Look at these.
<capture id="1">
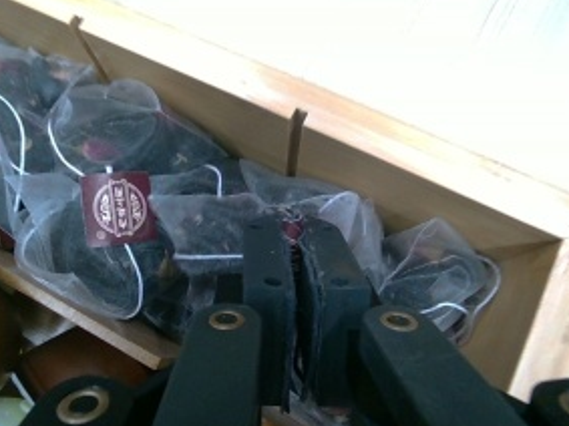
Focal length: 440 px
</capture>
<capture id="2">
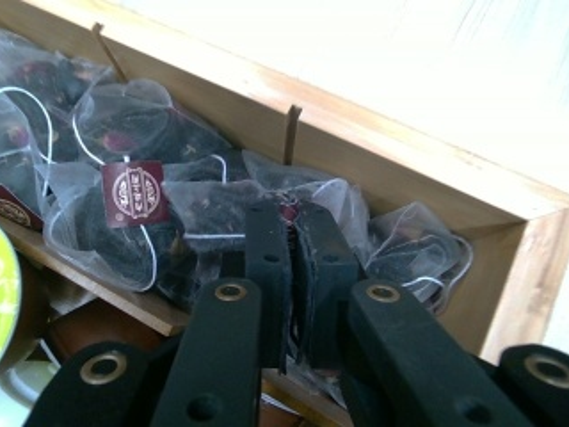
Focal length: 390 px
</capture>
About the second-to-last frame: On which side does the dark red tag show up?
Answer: left
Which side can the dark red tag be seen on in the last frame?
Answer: left
